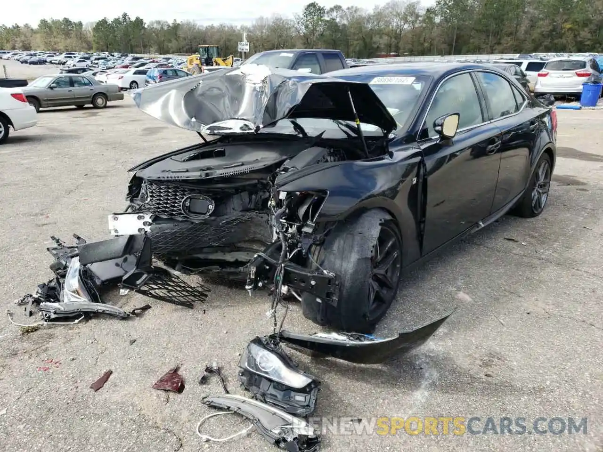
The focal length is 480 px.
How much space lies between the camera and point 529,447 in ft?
7.39

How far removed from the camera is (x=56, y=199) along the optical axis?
652 centimetres

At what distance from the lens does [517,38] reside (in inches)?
2758

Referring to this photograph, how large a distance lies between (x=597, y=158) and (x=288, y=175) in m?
7.94

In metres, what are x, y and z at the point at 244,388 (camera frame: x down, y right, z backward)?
(0.90, -0.32, -2.65)

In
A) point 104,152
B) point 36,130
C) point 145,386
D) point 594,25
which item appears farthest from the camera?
point 594,25

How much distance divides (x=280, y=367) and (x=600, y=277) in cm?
303

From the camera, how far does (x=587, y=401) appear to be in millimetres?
2543

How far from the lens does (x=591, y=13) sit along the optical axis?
61094 mm

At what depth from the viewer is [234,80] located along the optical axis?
3469mm

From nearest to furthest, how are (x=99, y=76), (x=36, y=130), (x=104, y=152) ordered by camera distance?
(x=104, y=152) < (x=36, y=130) < (x=99, y=76)

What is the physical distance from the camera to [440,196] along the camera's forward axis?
3572 mm

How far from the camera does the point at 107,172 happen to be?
8.30 metres

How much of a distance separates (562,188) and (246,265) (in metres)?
5.25

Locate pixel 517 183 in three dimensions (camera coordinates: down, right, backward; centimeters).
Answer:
(-42, 214, -476)

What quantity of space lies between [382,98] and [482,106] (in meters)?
1.03

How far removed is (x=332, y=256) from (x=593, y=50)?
6705 centimetres

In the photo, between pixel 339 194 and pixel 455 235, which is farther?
pixel 455 235

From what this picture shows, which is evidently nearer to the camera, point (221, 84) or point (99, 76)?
point (221, 84)

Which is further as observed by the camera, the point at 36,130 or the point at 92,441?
the point at 36,130

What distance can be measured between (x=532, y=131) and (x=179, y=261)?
3.71 metres

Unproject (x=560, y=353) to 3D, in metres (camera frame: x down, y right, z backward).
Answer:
(0.79, 1.60, -2.97)

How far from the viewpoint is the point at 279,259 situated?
113 inches
